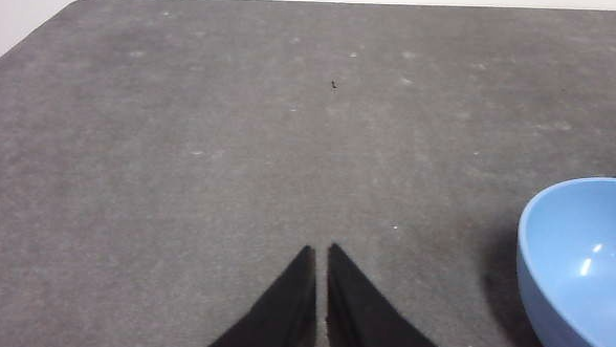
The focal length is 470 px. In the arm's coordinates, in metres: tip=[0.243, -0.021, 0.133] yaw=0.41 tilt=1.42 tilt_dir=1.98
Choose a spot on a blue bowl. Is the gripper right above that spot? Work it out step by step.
Blue bowl: pixel (593, 276)
Where the gripper would land: below the picture
Error right in the picture ≈ 0.153 m
Error up in the picture ≈ 0.103 m
Picture right, in the arm's axes = (cos(yaw), sin(yaw)) = (cos(0.41), sin(0.41)) = (0.917, 0.399)
Picture up, in the arm's axes = (-sin(yaw), cos(yaw)) = (-0.399, 0.917)
Move = error right × picture right + error up × picture up = 0.153 × (0.917, 0.399) + 0.103 × (-0.399, 0.917) = (0.099, 0.155) m
Target = tip + move = (0.243, -0.021) + (0.099, 0.155) = (0.342, 0.134) m
Distance to move = √(0.099² + 0.155²) = 0.184 m
Lined up (within 0.02 m)? 0.184 ≥ 0.02, so no
